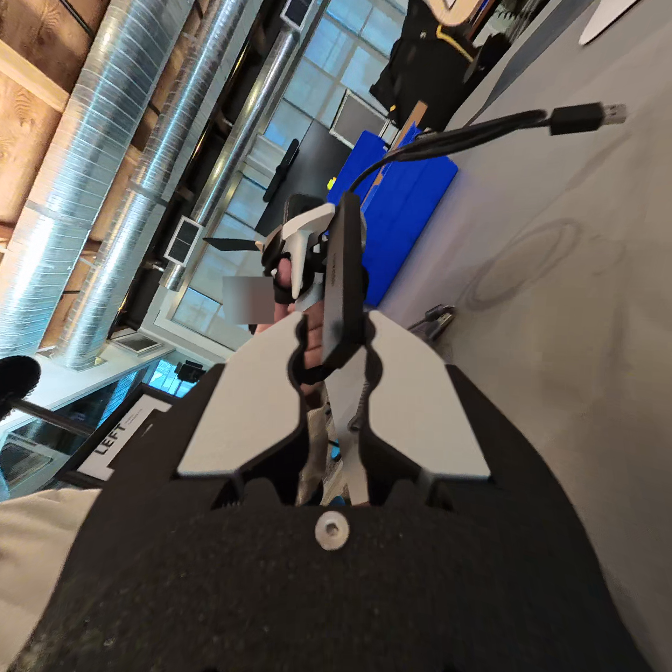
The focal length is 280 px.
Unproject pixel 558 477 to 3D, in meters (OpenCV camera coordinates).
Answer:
(0.091, 0.058, 0.115)

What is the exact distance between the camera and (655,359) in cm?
10.5

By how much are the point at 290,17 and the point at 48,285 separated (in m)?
4.589

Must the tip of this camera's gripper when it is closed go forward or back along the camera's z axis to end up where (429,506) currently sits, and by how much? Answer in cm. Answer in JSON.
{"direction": "back", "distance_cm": 7.7}

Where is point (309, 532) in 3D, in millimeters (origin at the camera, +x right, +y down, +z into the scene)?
(-5, 34, 49)

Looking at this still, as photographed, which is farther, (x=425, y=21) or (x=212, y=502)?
(x=425, y=21)

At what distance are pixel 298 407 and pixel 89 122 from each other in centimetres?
324.5

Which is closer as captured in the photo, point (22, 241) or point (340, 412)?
point (340, 412)

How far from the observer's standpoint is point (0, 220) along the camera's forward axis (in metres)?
2.493

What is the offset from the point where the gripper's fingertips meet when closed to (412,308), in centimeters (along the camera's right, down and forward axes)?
(9.5, -2.4, 20.6)

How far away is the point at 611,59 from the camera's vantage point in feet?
0.743

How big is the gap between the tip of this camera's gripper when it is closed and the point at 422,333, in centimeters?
17.3

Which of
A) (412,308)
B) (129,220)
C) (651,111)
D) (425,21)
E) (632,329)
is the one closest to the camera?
(632,329)

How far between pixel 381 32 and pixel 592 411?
692.3 cm

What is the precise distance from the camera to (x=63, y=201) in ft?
7.412

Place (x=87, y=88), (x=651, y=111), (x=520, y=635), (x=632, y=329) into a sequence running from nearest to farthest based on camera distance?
(x=520, y=635) < (x=632, y=329) < (x=651, y=111) < (x=87, y=88)

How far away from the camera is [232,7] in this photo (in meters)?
2.739

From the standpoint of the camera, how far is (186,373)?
3.735m

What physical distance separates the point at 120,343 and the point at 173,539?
202.26 inches

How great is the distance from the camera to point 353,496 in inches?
9.95

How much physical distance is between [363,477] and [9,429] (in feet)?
11.327

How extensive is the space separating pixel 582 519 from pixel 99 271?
399.6cm

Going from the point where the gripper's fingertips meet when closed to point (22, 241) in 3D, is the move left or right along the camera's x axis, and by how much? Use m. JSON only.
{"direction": "left", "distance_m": 2.522}

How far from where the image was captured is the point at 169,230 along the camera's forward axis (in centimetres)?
442.3

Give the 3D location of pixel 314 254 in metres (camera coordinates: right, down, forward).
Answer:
(-0.019, -0.072, 0.249)

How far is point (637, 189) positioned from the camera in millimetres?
148
